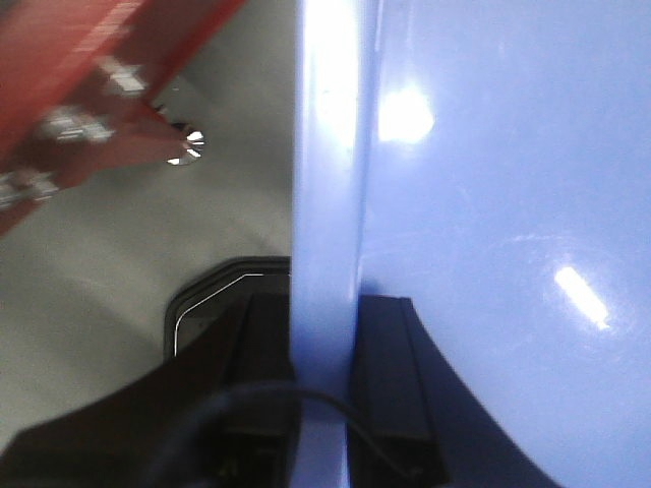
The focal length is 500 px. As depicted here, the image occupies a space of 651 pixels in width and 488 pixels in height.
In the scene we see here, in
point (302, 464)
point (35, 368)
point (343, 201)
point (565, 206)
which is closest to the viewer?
point (343, 201)

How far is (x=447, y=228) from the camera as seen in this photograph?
0.457 feet

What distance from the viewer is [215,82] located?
92.3cm

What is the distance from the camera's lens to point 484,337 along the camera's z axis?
14.6 cm

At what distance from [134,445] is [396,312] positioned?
5.9 centimetres

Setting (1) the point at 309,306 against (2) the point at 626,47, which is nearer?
(1) the point at 309,306

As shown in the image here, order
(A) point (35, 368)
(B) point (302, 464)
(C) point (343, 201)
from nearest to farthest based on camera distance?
(C) point (343, 201)
(B) point (302, 464)
(A) point (35, 368)

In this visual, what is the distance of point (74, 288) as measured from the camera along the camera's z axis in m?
0.92

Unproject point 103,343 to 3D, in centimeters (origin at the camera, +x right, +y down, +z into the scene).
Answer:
(-38.1, 22.2, 92.4)

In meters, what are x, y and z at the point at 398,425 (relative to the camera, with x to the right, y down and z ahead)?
(0.012, 0.029, 0.071)

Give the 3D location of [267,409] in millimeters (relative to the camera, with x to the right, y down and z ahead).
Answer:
(-7, 28, 76)

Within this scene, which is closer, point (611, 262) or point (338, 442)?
point (338, 442)

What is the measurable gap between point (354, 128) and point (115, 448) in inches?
2.32

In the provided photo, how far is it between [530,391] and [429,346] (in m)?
0.07

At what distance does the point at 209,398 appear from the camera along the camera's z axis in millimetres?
74

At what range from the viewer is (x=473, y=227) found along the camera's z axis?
0.14 meters

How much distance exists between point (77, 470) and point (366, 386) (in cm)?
4.2

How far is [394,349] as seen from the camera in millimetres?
91

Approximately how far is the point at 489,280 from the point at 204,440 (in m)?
0.10

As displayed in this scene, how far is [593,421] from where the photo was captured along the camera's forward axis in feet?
0.50

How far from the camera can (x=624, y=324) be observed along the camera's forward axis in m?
0.14

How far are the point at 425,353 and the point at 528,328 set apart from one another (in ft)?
0.22

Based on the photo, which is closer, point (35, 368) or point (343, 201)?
point (343, 201)
